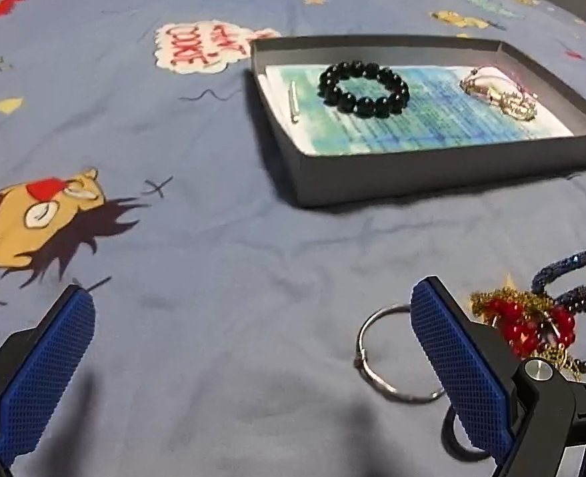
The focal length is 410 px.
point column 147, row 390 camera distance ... 0.14 m
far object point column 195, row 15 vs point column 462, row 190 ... point column 195, row 15
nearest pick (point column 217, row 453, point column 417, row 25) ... point column 217, row 453
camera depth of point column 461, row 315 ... 0.10 m
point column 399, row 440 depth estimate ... 0.14 m
